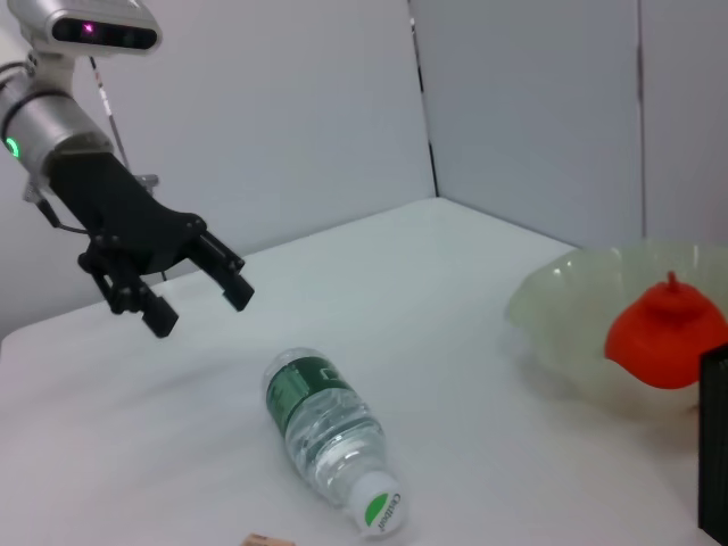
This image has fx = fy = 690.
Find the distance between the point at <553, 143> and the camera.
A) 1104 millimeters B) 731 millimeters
B)
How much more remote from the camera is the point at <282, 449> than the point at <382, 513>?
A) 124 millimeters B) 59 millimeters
A)
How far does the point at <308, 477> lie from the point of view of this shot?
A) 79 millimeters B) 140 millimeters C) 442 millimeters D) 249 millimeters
C)
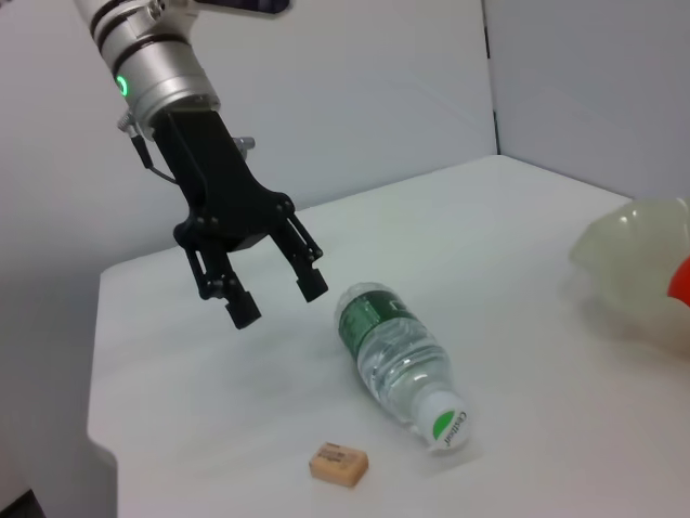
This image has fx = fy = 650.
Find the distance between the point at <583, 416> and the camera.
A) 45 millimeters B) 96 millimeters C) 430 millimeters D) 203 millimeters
C)
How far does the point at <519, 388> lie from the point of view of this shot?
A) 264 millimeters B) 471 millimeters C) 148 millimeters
B)
